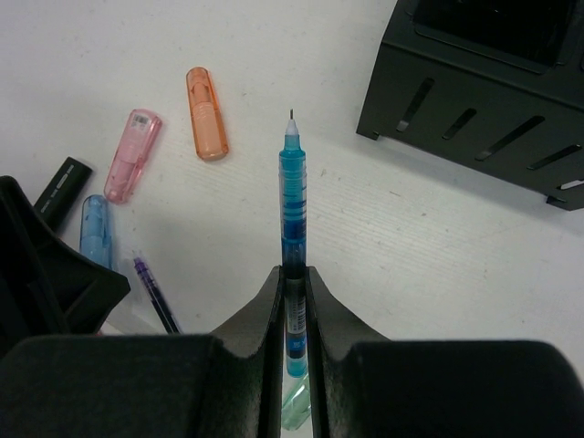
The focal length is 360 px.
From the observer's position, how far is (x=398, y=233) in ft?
0.985

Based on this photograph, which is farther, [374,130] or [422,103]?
[374,130]

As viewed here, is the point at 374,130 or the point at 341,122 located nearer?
the point at 374,130

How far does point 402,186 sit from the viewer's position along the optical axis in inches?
11.99

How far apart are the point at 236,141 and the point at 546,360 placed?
1.006 ft

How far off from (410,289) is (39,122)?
1.199ft

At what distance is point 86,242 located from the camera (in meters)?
0.300

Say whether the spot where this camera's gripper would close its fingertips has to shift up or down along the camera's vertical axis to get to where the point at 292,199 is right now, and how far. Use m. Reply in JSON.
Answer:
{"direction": "up", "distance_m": 0.026}

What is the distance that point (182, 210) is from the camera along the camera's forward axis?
0.312 m

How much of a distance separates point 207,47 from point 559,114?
0.932ft

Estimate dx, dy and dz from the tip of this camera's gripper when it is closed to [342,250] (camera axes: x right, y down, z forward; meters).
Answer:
(0.038, 0.004, 0.152)

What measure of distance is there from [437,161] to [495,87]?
125mm

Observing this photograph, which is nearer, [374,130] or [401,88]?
[401,88]

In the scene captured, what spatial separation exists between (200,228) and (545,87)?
25.7 cm

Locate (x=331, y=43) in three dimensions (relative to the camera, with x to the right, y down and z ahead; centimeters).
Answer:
(2.9, -16.4, 32.3)

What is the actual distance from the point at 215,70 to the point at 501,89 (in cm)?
24.1

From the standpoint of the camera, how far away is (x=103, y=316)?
0.230 m

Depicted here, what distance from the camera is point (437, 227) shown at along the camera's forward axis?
29.9 cm

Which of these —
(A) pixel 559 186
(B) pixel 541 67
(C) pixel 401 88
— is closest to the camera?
(B) pixel 541 67

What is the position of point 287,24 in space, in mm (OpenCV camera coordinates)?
(-10, -184, 327)

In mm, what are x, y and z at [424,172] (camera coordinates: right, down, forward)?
(107, -45, 305)

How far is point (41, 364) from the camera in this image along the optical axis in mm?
33

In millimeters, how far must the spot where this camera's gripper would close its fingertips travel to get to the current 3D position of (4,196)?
134

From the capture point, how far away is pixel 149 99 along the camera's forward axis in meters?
0.326

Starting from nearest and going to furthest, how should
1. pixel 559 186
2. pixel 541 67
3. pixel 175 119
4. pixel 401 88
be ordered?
pixel 541 67 → pixel 401 88 → pixel 559 186 → pixel 175 119

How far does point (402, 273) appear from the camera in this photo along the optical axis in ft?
0.972

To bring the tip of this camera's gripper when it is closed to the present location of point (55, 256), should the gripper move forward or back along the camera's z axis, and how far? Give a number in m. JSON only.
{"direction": "forward", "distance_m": 0.046}
